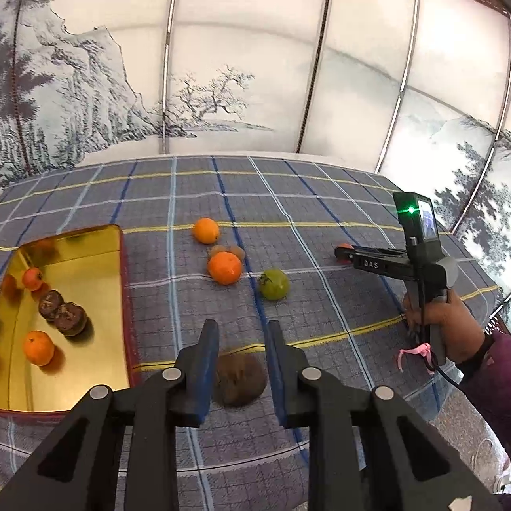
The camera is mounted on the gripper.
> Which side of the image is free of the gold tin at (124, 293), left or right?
Right
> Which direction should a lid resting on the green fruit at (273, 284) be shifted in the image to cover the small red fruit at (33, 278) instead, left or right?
Left
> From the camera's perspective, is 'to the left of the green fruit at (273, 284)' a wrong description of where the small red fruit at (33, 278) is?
No
